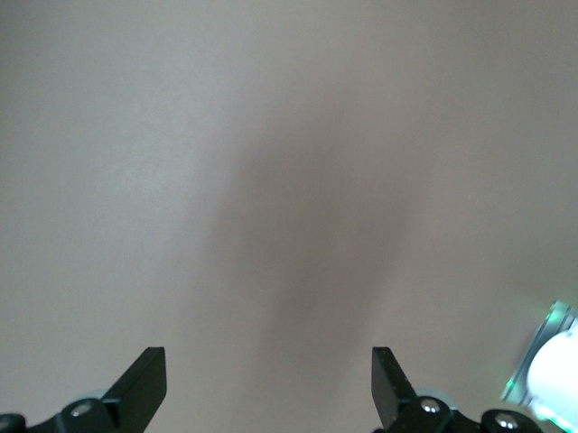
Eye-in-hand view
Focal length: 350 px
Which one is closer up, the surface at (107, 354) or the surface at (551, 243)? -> the surface at (107, 354)
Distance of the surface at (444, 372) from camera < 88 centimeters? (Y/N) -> Y
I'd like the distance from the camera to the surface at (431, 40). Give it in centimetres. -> 44.2 centimeters
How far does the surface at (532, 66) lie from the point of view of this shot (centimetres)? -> 48.3 centimeters
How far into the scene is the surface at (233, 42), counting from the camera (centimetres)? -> 39.1 centimeters
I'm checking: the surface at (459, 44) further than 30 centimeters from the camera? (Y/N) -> Y
